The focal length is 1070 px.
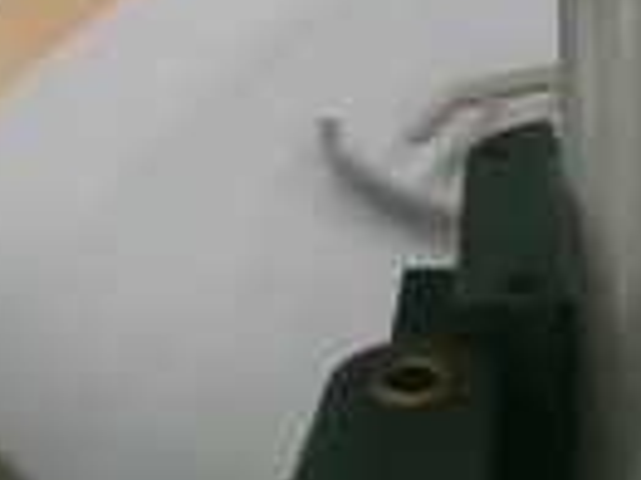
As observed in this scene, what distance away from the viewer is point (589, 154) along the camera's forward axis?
0.103m

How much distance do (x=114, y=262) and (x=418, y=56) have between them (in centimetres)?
14.8

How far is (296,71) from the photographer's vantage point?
465 mm

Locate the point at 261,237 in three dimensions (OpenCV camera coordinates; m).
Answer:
(-0.020, -0.002, 0.420)

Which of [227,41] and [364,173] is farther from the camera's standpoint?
[227,41]

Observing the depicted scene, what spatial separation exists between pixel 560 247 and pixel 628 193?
16 millimetres

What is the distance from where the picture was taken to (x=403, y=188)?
39.8 centimetres

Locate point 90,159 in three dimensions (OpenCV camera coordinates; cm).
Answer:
(-9.2, -3.4, 46.4)

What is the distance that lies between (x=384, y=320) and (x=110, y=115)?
6.48 inches

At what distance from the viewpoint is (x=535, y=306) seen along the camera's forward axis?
79 mm

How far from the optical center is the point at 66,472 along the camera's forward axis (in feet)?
1.267

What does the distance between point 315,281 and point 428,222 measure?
47 millimetres

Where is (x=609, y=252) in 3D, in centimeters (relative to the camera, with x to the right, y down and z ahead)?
(2.6, 0.1, 9.4)

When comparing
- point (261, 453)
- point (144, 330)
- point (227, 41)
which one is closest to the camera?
point (261, 453)

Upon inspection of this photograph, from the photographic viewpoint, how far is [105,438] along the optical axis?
390mm

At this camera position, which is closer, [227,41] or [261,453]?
[261,453]

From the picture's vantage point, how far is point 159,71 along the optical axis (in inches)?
19.05

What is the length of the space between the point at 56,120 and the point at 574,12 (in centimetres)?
39.3

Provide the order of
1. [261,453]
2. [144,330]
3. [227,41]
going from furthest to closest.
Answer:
[227,41], [144,330], [261,453]

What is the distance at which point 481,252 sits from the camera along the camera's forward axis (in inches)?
3.42

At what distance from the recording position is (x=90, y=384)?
403mm

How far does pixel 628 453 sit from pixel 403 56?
0.381 m

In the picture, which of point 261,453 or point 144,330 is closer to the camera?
point 261,453
